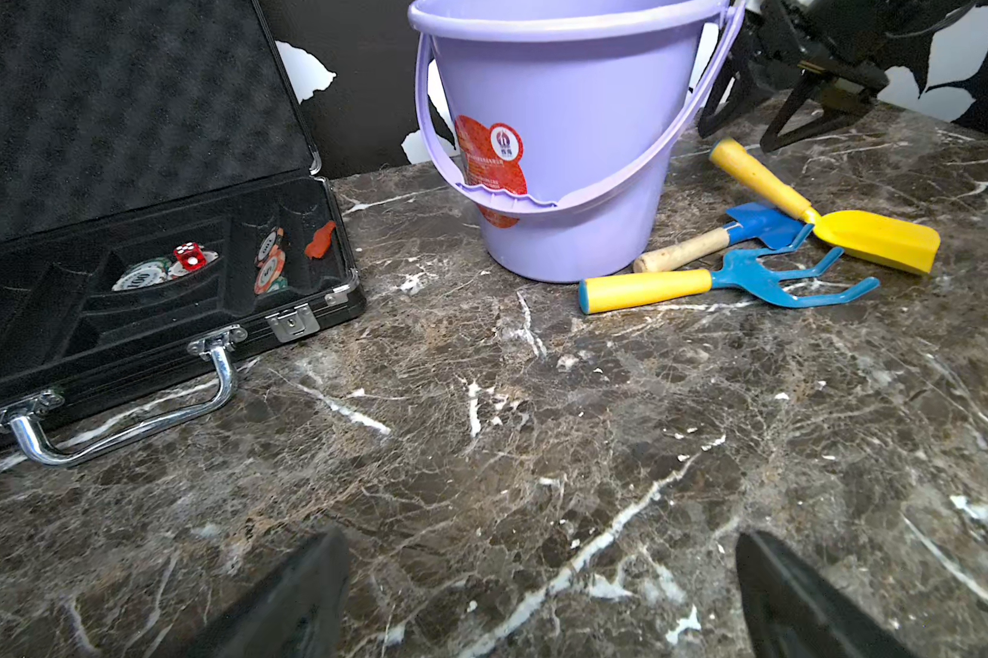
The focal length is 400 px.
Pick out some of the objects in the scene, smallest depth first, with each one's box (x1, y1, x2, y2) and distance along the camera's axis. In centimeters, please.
1. blue toy shovel: [579, 225, 880, 313], 32.3 cm
2. yellow toy shovel: [710, 139, 940, 274], 32.6 cm
3. poker chip: [254, 247, 286, 296], 33.4 cm
4. small red object: [174, 242, 207, 271], 35.1 cm
5. poker chip: [112, 258, 170, 291], 35.7 cm
6. blue toy shovel: [633, 202, 805, 273], 36.5 cm
7. small red object: [305, 221, 336, 259], 36.8 cm

